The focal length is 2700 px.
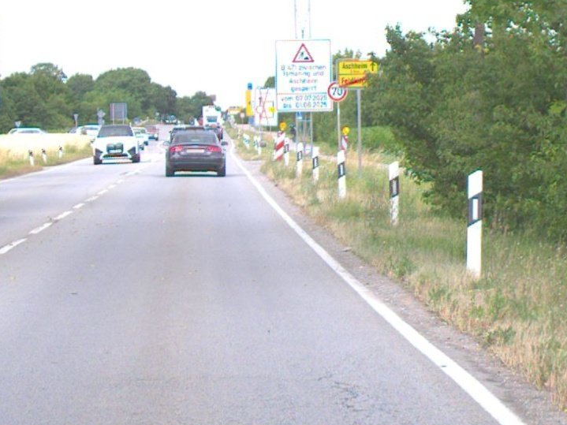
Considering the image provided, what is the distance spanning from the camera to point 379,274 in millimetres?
26727

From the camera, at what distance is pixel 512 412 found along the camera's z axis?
14098 millimetres

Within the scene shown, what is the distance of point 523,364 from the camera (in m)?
16.6

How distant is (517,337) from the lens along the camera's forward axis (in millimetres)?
17783

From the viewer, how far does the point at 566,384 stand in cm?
1506

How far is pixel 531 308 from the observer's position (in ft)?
61.8

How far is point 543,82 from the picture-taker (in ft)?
97.4
